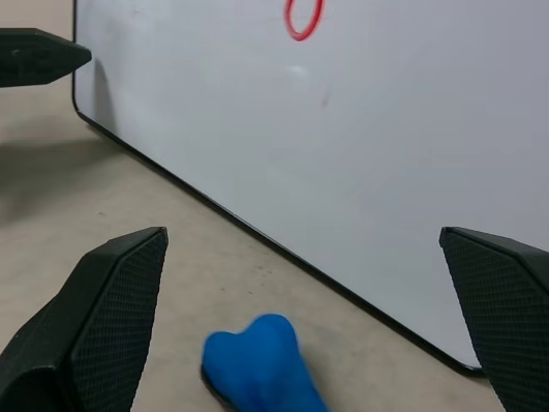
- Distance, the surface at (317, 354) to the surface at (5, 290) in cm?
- 14.0 centimeters
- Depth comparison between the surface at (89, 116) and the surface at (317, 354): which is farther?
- the surface at (89, 116)
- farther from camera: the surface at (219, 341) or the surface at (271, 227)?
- the surface at (271, 227)
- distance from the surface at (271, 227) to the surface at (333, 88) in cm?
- 8.0 centimeters
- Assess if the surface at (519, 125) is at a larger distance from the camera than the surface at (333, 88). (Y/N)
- N
